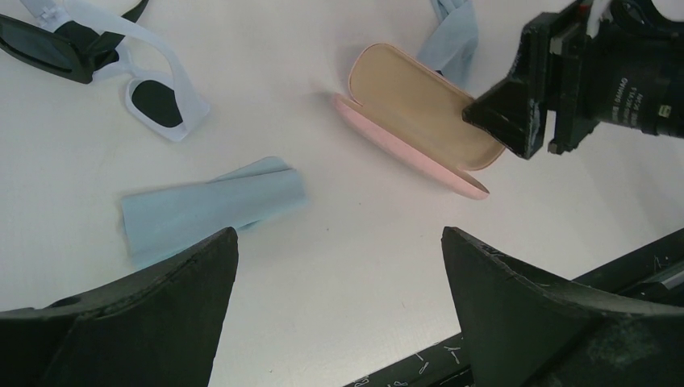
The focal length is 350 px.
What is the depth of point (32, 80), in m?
0.269
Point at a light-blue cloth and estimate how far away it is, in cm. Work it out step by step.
Location: (174, 217)
Edges: (127, 234), (303, 186)
Span in pixels = sqrt((303 - 127)**2 + (234 - 186)**2) = 182 px
Actual span ~ 13.9 cm
Depth = focal length * actual span / span in pixels = 350 * 13.9 / 182 = 26.7 cm
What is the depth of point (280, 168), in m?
0.301
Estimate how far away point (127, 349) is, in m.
0.073
